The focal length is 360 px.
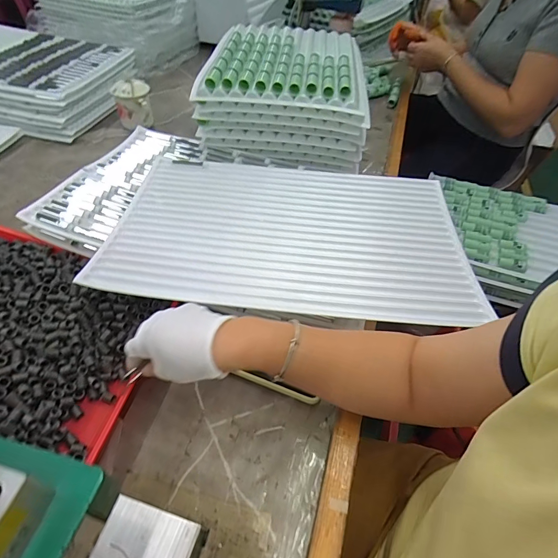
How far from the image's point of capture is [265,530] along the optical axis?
361 millimetres

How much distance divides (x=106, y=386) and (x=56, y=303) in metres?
0.13

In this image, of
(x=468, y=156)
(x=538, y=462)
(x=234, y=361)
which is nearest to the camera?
(x=538, y=462)

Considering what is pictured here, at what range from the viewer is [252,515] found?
1.213 ft

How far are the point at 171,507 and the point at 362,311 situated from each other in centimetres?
29.2

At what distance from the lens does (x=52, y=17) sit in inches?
41.79

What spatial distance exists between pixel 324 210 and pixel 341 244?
0.08 metres

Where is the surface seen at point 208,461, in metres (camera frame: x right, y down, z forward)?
(-0.079, 0.204, 0.404)

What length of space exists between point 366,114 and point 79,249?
20.26 inches

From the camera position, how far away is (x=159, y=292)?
1.386ft

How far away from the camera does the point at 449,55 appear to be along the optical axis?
0.95 metres

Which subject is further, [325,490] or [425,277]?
[425,277]

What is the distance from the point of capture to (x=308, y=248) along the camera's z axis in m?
0.51

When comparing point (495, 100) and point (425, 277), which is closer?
point (425, 277)

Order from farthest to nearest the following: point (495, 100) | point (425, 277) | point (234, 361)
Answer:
1. point (495, 100)
2. point (425, 277)
3. point (234, 361)

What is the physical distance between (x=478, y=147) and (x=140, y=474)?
116.9cm

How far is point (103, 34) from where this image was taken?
1.03 m

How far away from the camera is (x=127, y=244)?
0.48 m

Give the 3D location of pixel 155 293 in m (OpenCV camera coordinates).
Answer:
(-0.143, 0.017, 0.420)

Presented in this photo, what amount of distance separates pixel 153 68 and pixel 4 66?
1.236 ft

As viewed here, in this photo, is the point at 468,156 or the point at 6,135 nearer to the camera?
the point at 6,135

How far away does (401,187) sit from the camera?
62.1 cm

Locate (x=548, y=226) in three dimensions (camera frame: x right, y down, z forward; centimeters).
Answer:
(66.8, -12.9, 88.4)
